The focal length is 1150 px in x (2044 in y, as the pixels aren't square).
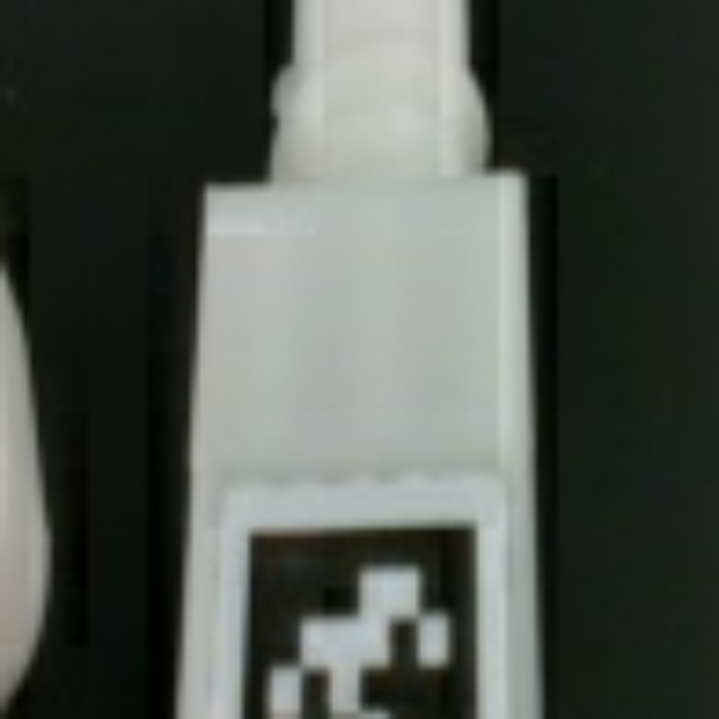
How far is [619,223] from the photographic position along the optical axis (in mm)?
144

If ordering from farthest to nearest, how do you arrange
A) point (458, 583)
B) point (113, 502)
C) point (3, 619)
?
point (113, 502)
point (3, 619)
point (458, 583)

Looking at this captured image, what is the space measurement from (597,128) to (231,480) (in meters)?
0.066

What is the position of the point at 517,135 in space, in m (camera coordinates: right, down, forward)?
(0.020, -0.016, 0.150)

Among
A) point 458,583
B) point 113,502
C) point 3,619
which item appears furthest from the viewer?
point 113,502

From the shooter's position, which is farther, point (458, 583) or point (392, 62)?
point (392, 62)

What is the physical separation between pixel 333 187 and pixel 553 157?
4.6 centimetres

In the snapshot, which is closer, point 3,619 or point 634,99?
point 3,619

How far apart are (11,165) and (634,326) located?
0.265ft

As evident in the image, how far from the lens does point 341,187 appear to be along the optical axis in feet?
0.364

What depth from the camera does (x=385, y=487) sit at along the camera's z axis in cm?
10.1

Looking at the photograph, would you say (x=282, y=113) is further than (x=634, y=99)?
No

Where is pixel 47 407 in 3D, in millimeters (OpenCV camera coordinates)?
(-38, 3, 144)

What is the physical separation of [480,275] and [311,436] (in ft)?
0.058

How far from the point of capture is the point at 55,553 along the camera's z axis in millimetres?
138

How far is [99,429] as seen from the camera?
14.2cm

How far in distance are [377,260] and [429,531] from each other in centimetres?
1.7

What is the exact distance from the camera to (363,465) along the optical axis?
0.334 ft

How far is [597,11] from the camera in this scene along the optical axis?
0.154 metres

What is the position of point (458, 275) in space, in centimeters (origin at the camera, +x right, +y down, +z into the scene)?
(0.9, -0.4, 10.6)

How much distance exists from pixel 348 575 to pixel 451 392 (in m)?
0.013

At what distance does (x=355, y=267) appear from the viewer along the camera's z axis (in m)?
0.108

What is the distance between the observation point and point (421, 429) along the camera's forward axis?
102 mm
